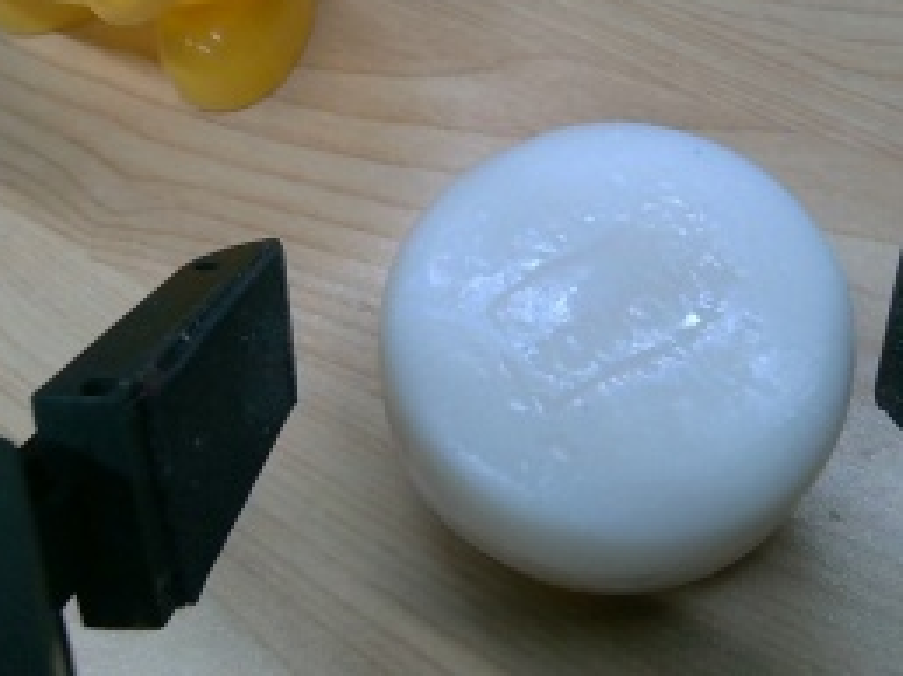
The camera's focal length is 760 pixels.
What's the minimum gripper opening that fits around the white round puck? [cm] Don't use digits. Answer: six centimetres
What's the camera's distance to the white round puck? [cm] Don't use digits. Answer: ten centimetres
